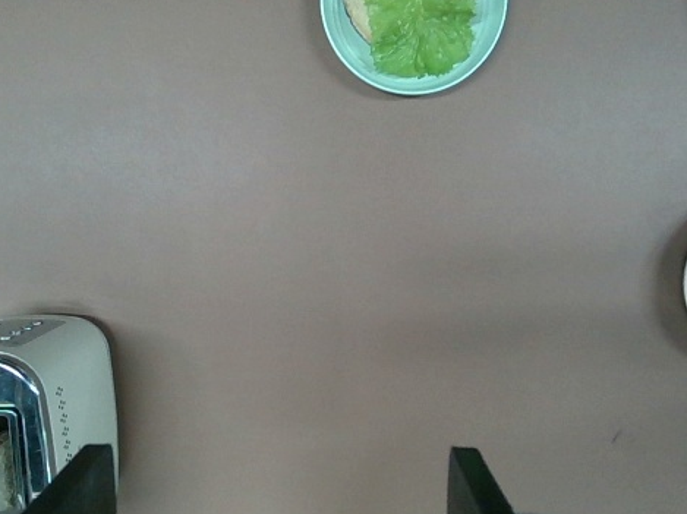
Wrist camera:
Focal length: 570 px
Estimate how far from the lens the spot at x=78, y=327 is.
Around 60.5 centimetres.
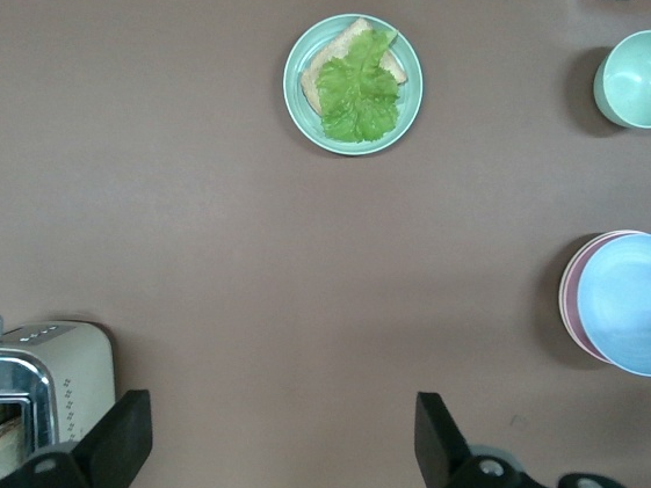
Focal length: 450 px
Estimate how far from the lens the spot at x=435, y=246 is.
Around 67.4 centimetres.
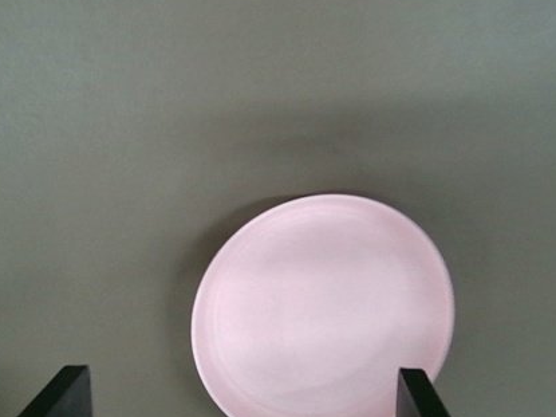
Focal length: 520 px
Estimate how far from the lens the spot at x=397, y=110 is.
Around 38.5 centimetres.
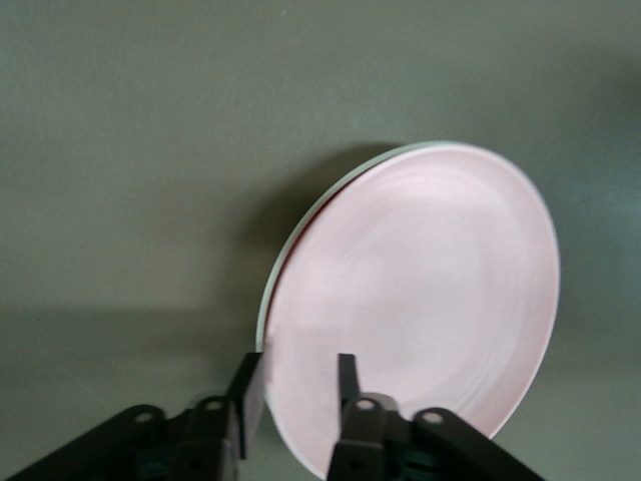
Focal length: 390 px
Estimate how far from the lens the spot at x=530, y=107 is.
Around 24.5 centimetres.
